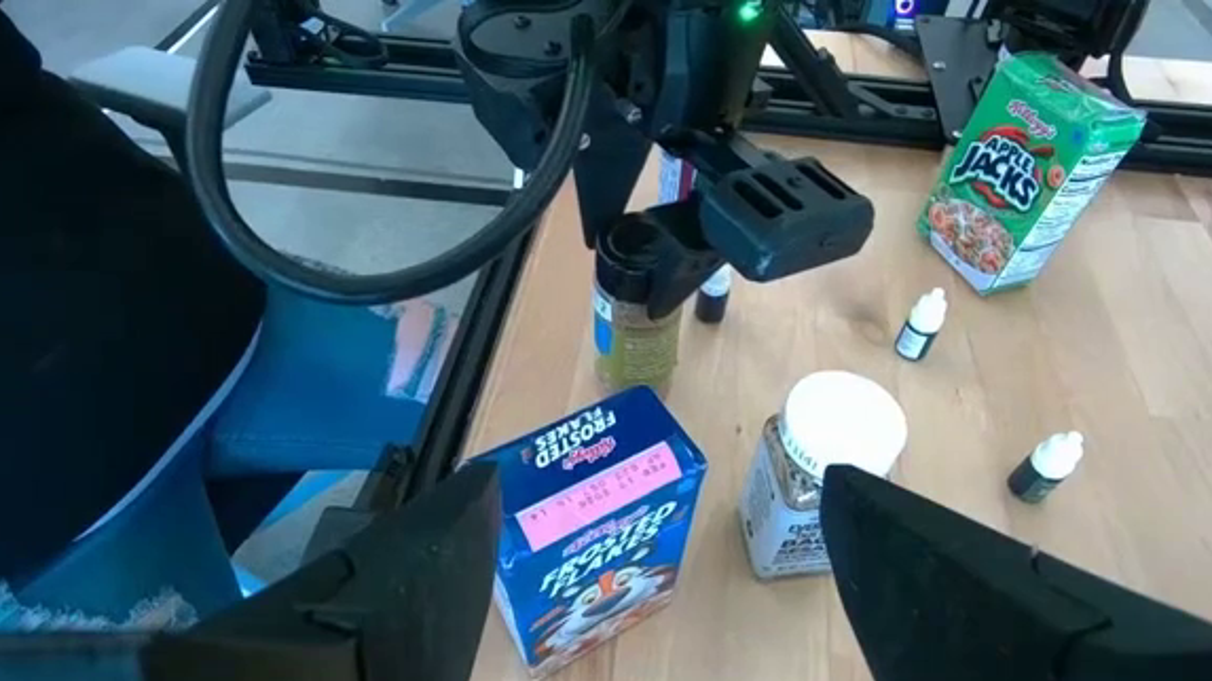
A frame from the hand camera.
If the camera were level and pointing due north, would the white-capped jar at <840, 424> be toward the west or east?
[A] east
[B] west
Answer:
A
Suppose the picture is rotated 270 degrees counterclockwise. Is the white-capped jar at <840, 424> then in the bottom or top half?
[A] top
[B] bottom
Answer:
B
